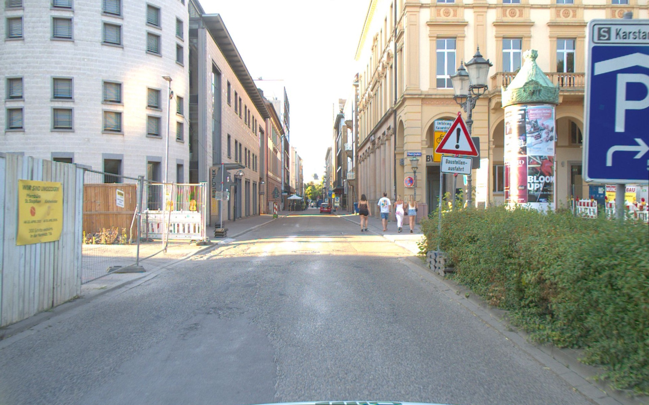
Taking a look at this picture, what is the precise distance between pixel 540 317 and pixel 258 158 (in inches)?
2150

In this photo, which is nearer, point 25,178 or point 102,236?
point 25,178

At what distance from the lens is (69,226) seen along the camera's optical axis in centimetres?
818

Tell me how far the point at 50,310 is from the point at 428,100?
87.9 feet

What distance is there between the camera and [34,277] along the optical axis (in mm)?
7174

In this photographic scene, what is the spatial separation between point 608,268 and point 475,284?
4.62 meters

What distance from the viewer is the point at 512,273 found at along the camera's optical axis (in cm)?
685

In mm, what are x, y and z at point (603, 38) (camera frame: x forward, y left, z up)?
(5594, -2807, 1572)

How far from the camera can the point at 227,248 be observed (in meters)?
17.3

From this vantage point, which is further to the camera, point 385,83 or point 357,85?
point 357,85

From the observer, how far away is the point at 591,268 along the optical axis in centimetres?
466

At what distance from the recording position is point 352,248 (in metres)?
16.6

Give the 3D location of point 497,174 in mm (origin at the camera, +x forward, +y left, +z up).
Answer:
(36128, -11105, 1579)

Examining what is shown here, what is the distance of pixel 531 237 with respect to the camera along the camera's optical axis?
631 cm

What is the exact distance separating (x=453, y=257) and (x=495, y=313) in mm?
2747

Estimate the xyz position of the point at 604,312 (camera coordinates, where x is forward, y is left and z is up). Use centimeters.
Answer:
(449, -226, -89)

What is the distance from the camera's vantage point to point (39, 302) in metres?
7.32

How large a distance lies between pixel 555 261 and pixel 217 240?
53.1 feet

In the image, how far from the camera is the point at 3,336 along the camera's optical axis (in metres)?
6.16

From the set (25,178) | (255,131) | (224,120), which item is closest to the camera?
(25,178)

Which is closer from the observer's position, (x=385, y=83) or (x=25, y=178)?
(x=25, y=178)

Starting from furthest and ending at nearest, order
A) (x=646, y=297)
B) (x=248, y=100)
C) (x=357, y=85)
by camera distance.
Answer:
(x=357, y=85)
(x=248, y=100)
(x=646, y=297)

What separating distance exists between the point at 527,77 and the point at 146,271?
436 inches
